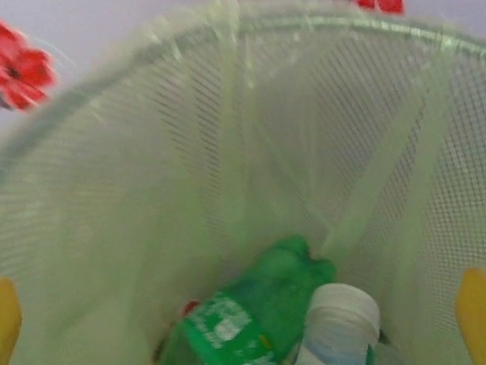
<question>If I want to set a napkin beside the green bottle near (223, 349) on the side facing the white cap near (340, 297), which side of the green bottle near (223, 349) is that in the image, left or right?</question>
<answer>Right.</answer>
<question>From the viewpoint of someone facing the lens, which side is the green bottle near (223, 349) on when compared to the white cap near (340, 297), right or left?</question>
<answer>Right.</answer>
